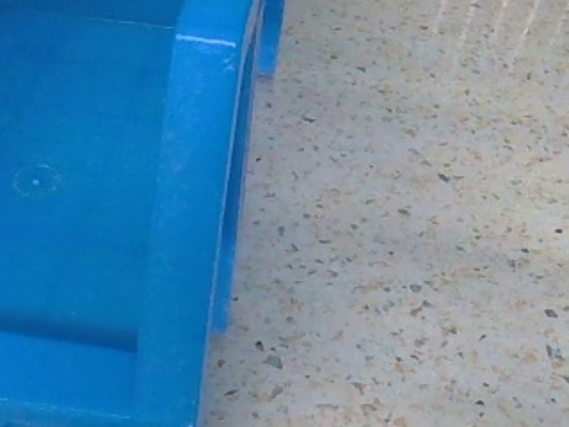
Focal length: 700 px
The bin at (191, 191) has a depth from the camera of 4.4 inches.
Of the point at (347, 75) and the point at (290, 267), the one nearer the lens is the point at (290, 267).
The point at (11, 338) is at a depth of 5.2 inches.
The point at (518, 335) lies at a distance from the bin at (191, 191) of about 5.6 inches.
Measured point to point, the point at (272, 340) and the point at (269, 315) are 0.4 inches apart.
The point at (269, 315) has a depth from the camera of 8.3 inches.
